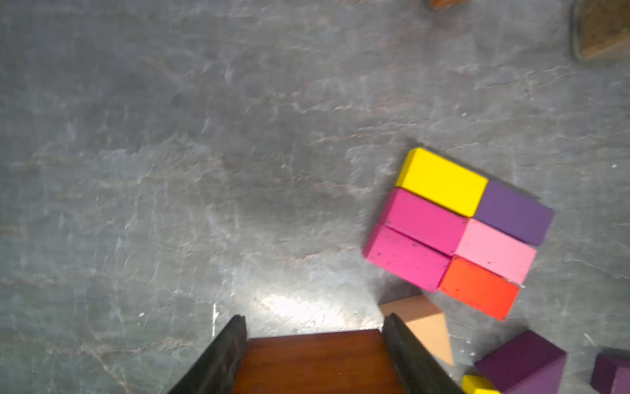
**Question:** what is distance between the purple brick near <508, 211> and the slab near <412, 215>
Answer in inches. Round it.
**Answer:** 3 in

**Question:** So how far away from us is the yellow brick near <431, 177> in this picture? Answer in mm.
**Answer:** 167 mm

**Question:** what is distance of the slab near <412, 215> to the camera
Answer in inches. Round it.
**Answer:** 7 in

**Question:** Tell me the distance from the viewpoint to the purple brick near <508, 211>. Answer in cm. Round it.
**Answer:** 17 cm

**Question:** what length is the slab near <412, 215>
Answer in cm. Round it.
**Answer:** 6 cm

